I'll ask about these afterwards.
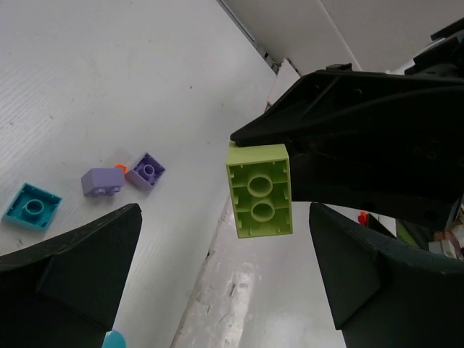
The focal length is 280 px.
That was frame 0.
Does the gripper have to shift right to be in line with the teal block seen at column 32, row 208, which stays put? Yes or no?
No
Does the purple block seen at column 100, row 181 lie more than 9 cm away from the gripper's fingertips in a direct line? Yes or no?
Yes
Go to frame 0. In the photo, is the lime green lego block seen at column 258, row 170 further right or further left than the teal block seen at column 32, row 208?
right
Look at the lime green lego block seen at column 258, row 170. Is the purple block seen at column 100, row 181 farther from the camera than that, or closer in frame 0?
farther
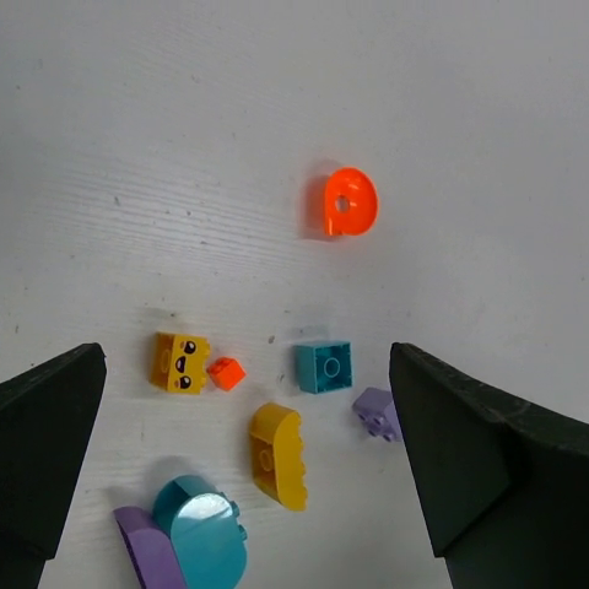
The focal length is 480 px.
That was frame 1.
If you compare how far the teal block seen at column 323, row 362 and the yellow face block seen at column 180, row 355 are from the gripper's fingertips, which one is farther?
teal block
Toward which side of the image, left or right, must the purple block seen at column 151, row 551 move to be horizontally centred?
right
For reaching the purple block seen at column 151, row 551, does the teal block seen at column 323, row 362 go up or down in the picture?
down
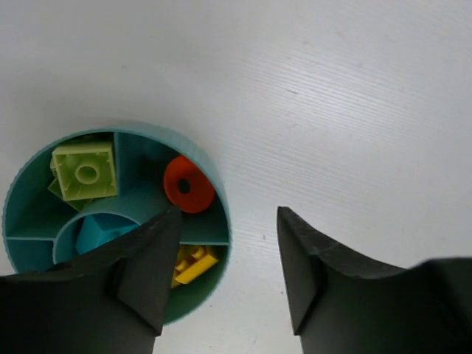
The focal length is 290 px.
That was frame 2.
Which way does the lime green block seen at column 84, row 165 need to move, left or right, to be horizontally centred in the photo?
right
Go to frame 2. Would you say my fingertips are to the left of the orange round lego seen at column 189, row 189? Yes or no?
No
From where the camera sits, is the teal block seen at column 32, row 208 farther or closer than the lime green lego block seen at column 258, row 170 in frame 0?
farther
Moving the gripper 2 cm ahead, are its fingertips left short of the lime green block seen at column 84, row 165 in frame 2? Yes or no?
Yes
